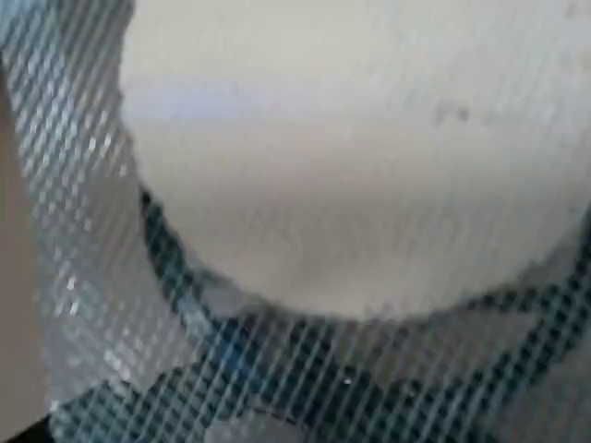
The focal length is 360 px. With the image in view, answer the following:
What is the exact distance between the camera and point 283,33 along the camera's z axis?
0.060 meters

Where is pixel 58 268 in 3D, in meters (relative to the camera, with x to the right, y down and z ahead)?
(-0.042, 0.007, 0.062)

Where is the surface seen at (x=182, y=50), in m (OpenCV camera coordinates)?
(-0.020, -0.031, 0.062)

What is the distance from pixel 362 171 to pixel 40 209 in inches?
2.22

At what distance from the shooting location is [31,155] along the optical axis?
0.208 feet

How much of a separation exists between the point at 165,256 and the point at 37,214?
0.025 meters

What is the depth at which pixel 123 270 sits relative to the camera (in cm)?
6.1

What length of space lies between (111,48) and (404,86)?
0.052 m

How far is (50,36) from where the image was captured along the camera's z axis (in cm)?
6.5

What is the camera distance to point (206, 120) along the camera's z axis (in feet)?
0.198

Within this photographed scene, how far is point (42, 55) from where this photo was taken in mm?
65

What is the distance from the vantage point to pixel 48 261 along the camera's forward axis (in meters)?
0.062

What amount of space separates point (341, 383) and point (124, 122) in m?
0.057

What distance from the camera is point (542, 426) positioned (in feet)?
0.174

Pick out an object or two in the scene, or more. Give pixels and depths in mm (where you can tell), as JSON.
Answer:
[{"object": "mesh", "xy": [75, 230]}, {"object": "disc", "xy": [352, 167], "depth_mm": 57}]
